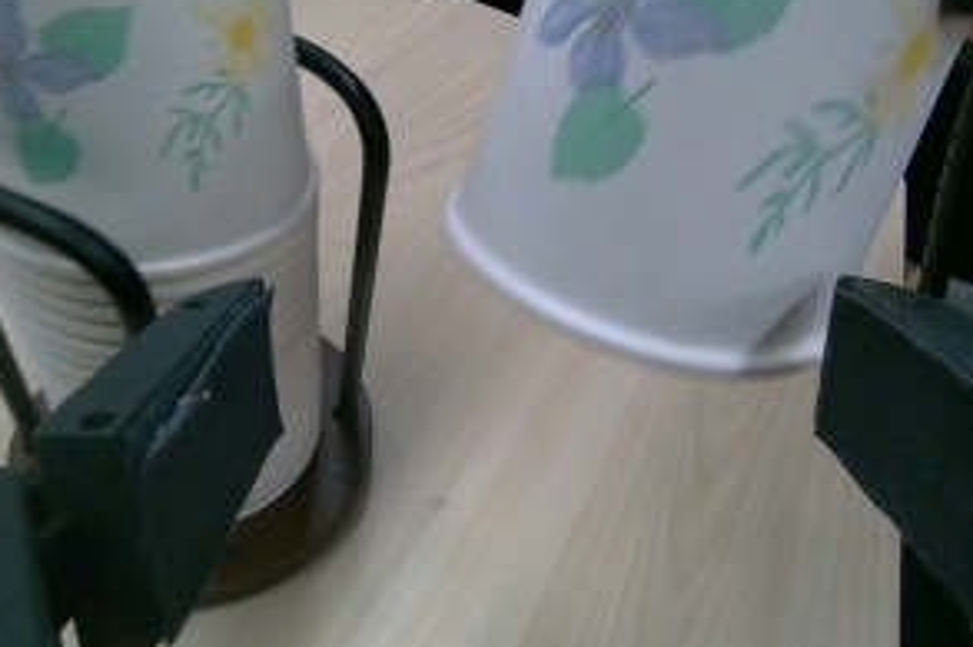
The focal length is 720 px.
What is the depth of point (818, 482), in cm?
27.3
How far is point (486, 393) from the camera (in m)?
0.27
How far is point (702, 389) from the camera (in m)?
0.30
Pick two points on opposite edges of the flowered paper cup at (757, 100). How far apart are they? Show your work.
Real size: about 5.5 cm
Opposite edges: (523, 15), (907, 155)
Size in the image = sqrt((907 - 523)^2 + (155 - 15)^2) = 409 px
